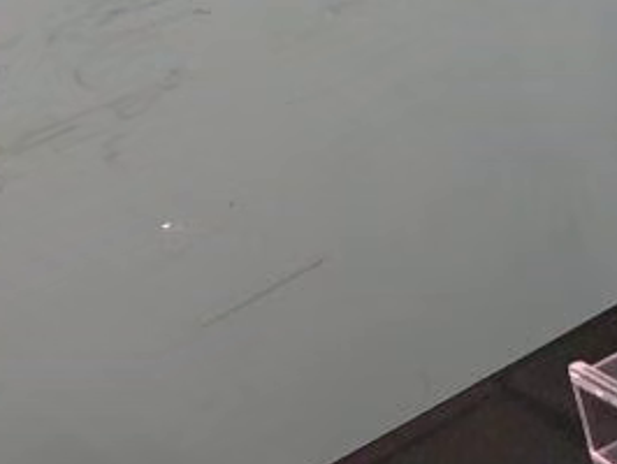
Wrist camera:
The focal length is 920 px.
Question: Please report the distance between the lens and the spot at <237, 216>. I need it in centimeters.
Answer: 70.2 centimeters

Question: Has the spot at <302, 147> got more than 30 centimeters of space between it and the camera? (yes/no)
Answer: Yes

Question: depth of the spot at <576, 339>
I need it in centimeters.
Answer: 53.8 centimeters

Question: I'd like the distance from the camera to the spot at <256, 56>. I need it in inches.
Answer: 27.0 inches

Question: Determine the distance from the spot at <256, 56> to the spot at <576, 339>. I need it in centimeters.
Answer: 30.5 centimeters

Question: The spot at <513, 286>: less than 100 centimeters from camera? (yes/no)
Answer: Yes

